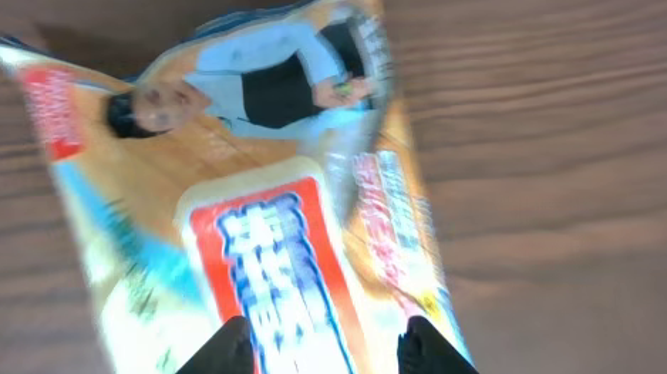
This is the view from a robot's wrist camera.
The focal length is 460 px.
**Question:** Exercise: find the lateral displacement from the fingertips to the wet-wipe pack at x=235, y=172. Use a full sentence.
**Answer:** Seen from the wrist camera, the wet-wipe pack at x=235, y=172 is offset from the fingertips by 2.5cm to the left.

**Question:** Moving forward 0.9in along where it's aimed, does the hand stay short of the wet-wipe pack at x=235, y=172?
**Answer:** yes

